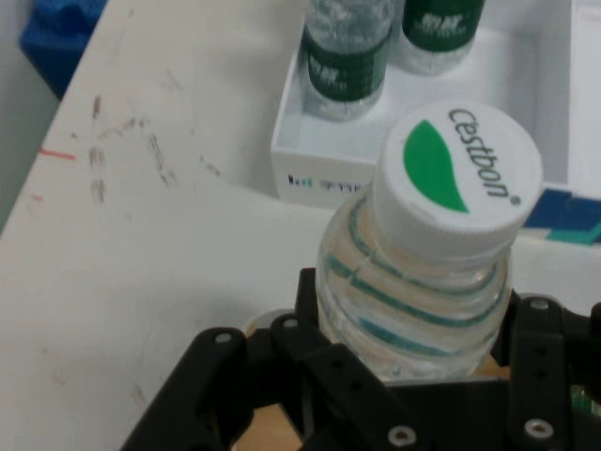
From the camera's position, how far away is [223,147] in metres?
0.468

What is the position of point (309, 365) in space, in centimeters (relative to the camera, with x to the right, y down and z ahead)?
(0.2, 2.9, 11.6)

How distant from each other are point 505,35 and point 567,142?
0.168 metres

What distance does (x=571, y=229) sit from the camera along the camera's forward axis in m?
0.405

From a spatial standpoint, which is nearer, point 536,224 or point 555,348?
point 555,348

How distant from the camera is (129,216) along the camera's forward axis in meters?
0.447

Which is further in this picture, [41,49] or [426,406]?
[41,49]

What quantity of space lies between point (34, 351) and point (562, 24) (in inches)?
17.89

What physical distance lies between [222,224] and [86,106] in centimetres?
16.5

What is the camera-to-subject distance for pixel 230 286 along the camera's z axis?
1.383ft

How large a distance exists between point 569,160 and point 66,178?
373mm

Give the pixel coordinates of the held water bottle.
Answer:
(428, 255)

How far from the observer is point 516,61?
0.488m

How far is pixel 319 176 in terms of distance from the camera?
39.6 centimetres

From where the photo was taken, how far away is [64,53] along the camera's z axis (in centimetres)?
63.3

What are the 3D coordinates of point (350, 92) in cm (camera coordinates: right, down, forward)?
(3.7, -9.9, 42.6)

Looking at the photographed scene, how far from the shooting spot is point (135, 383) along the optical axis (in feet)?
1.301

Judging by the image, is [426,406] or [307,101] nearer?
[426,406]
